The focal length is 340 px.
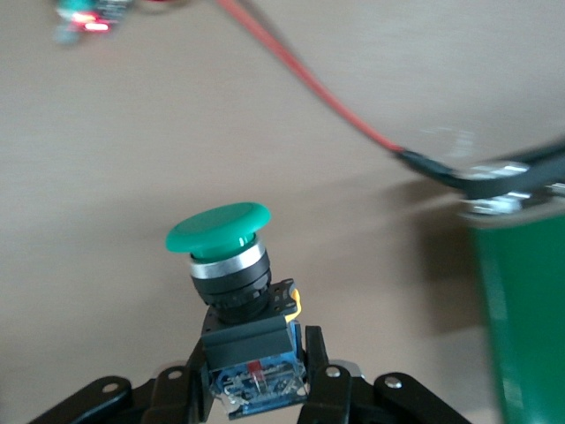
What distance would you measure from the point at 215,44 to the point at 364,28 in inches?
3.52

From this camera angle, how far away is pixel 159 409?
0.091 meters

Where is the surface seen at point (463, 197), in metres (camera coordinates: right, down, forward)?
(0.089, -0.009, 0.170)

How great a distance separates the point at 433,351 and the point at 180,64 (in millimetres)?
262

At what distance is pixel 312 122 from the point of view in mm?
215

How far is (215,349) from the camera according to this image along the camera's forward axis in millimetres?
121

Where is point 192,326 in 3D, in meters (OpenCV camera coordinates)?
(-0.066, 0.078, 0.242)

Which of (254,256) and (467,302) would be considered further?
(467,302)

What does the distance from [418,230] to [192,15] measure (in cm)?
19.7

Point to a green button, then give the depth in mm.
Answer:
[231,274], 114 mm

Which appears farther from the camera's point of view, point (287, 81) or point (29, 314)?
point (29, 314)

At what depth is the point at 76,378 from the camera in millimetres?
248

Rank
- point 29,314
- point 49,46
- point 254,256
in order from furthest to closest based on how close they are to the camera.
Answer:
point 29,314, point 49,46, point 254,256

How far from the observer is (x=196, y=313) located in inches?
9.45

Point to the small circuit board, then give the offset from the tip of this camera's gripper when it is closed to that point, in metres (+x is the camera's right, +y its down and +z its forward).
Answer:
(86, 18), offset (-0.102, -0.174, 0.027)

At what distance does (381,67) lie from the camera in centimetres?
20.9

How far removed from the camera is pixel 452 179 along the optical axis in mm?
218

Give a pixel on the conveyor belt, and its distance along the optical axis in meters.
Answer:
(521, 309), 0.172 meters

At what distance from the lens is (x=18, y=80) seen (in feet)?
0.671

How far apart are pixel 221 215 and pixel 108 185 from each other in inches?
5.05
